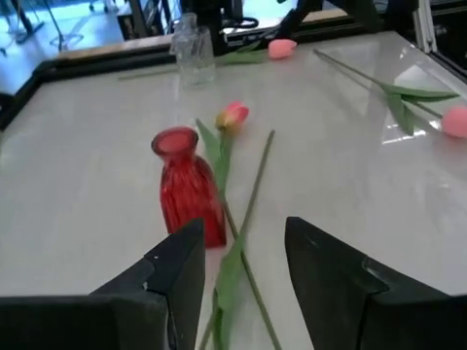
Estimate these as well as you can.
[INFO] the red vase at pixel x=189, y=190 L/R of the fingertips: left
[INFO] forward reach from the gripper tips to the red vase at pixel x=189, y=190 (m): 0.15
